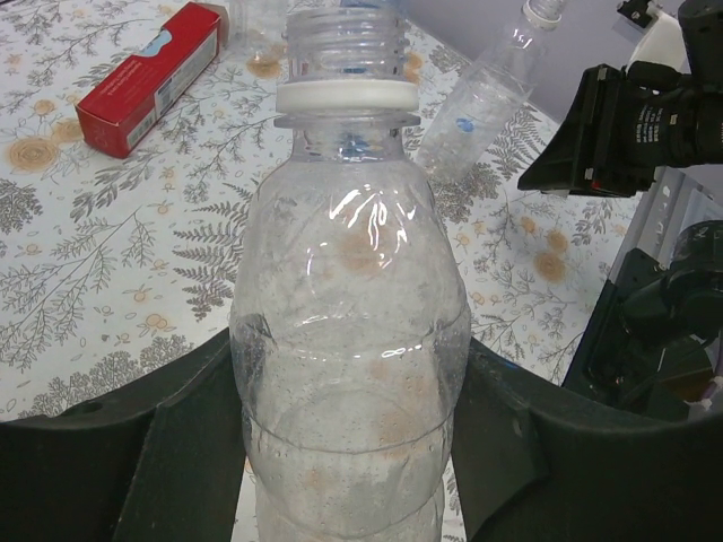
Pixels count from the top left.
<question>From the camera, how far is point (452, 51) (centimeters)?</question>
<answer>The camera is 63.2 cm from point (452, 51).</answer>
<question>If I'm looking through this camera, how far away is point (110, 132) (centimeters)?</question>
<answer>It's about 38.9 cm away.</answer>
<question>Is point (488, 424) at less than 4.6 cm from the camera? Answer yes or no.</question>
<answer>no</answer>
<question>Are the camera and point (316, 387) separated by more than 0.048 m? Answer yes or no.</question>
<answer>yes</answer>
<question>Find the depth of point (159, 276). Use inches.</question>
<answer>Depth: 14.9 in.</answer>
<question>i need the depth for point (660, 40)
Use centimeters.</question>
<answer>About 34.8 cm from the camera.</answer>
